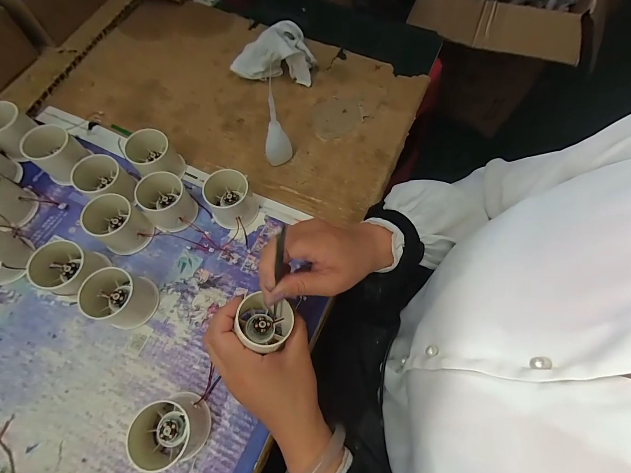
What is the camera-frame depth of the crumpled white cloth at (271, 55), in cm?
45.5
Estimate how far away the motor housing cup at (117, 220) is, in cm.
34.7
